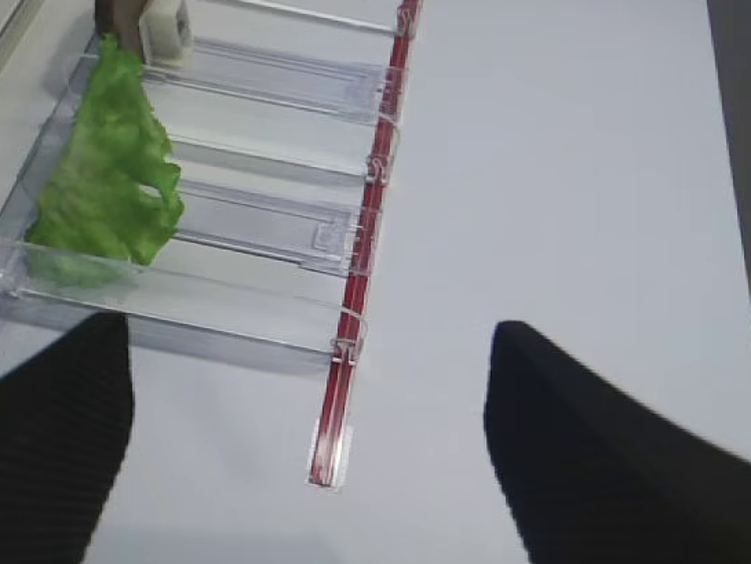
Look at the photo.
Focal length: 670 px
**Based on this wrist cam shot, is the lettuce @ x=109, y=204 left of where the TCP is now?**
Yes

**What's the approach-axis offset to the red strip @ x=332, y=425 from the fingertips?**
14.2 centimetres

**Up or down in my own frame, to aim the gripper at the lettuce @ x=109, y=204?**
Down

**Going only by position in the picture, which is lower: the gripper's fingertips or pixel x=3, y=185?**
The gripper's fingertips

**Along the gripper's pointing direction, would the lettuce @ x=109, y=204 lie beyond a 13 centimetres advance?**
Yes

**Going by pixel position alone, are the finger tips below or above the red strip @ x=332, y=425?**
Above

